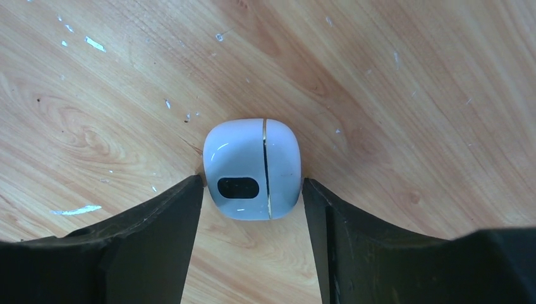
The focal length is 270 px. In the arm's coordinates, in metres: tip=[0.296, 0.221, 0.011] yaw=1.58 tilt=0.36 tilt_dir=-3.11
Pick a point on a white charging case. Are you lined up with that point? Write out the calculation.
White charging case: pixel (251, 161)
Where the gripper would land: (254, 183)
Offset right in the image: about 0.000 m
Offset up in the image: about 0.025 m
Image right, in the arm's axes = (cos(yaw), sin(yaw)) = (cos(1.58), sin(1.58)) = (-0.009, 1.000)
Image up, in the arm's axes = (-sin(yaw), cos(yaw)) = (-1.000, -0.009)
Move = offset right * image right + offset up * image up = 0.000 * (-0.009, 1.000) + 0.025 * (-1.000, -0.009) = (-0.025, 0.000) m
Target = tip + move = (0.296, 0.221) + (-0.025, 0.000) = (0.271, 0.221) m
Length of the move = sqrt((-0.025)^2 + 0.000^2) = 0.025 m
Lined up (within 0.02 m)? 0.025 >= 0.02, so no
